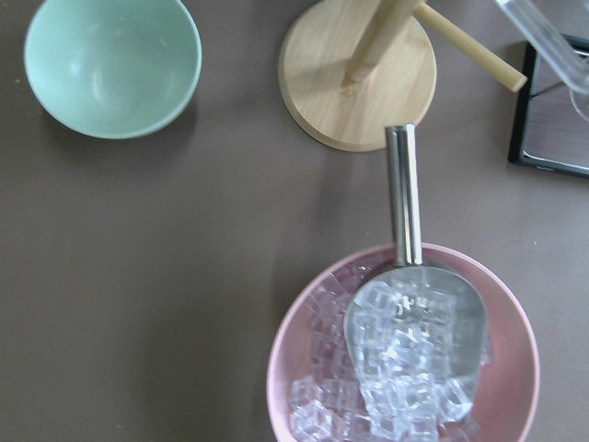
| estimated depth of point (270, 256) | 15.5 inches. |
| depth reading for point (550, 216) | 16.5 inches. |
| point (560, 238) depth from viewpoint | 16.5 inches. |
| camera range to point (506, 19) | 16.7 inches. |
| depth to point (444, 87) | 16.3 inches. |
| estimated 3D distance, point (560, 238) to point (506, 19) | 8.8 inches. |
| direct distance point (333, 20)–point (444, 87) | 4.9 inches. |
